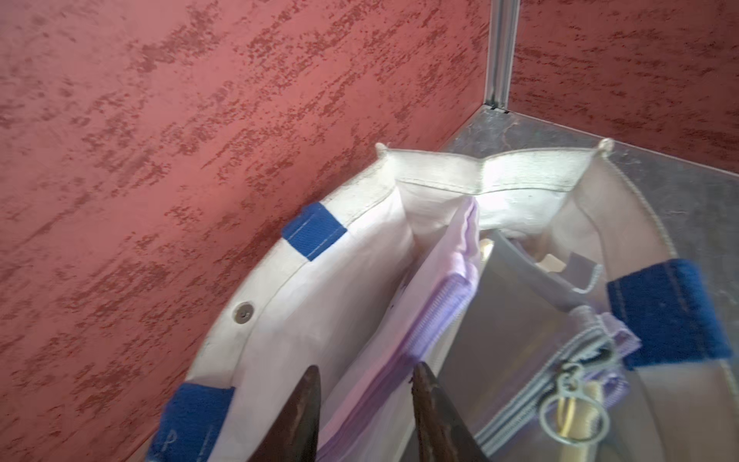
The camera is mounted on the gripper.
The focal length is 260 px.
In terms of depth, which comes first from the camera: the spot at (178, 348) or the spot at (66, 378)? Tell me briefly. The spot at (66, 378) is in front.
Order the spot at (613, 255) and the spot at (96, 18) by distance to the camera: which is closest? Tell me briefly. The spot at (613, 255), it seems.
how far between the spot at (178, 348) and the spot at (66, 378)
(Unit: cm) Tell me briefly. They're about 10.0 cm apart.
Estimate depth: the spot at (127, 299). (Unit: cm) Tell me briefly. It's roughly 27.7 cm from the lens.
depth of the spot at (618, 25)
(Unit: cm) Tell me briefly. It's roughly 36.4 cm from the lens.
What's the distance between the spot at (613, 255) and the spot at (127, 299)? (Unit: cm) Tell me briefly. I get 41.6 cm.
